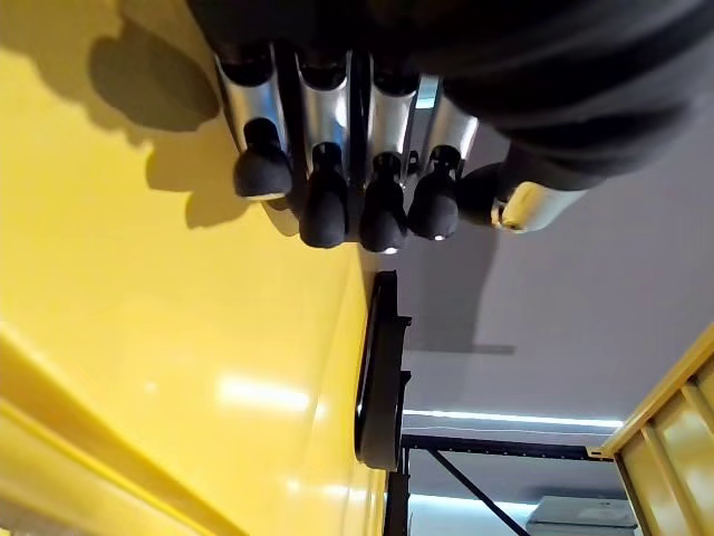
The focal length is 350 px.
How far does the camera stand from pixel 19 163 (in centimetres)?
6.0

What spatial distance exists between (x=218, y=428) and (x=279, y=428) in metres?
0.052

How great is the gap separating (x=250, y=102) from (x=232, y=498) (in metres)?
0.135

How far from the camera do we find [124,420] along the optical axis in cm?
8.3

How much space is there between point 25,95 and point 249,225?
0.252 feet

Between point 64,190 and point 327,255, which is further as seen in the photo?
point 327,255

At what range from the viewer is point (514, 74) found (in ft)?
0.171

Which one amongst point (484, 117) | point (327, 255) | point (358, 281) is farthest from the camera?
point (358, 281)

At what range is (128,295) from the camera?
8.5 cm

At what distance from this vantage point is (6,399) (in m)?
0.064

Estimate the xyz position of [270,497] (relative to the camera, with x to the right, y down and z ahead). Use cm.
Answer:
(-4.5, 9.9, 16.5)

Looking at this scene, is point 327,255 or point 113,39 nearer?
point 113,39

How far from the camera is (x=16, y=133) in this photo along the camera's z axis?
0.059 metres

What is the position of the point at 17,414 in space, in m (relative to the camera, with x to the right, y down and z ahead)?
(-0.067, 0.024, 0.066)

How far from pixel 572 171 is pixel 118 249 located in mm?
100

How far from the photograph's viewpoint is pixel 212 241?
4.55 inches

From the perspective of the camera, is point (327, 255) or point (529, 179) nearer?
point (529, 179)

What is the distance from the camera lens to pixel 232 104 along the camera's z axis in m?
0.080

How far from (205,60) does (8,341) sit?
9.5cm

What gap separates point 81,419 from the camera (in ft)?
0.242

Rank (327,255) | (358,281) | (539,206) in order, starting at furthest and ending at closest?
(358,281) → (327,255) → (539,206)

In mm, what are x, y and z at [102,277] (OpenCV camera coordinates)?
(-58, -2, 77)

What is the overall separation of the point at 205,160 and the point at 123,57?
34mm
